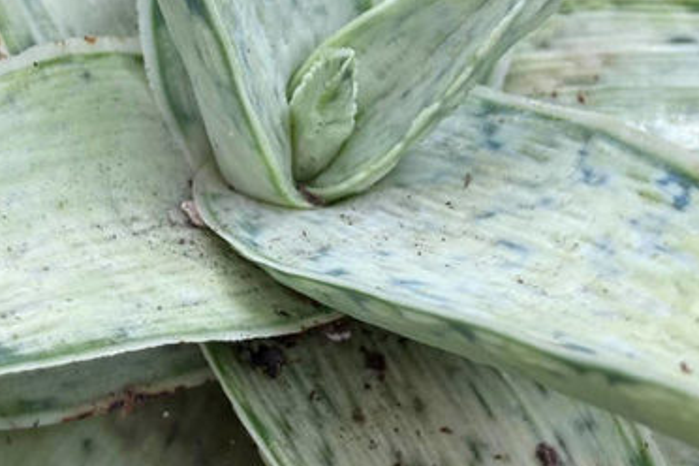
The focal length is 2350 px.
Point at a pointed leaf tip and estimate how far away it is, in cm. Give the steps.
Position in the image: (322, 109)
Edge pixels: (307, 179), (337, 47)
Size in the image = √((337 − 307)² + (179 − 47)²) = 135 px
Real size ≈ 2.4 cm
Distance = focal length × real size / size in the image = 2350 × 2.4 / 135 = 41.8 cm
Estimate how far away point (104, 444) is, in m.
0.437
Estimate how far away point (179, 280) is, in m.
0.408
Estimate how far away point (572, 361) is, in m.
0.354
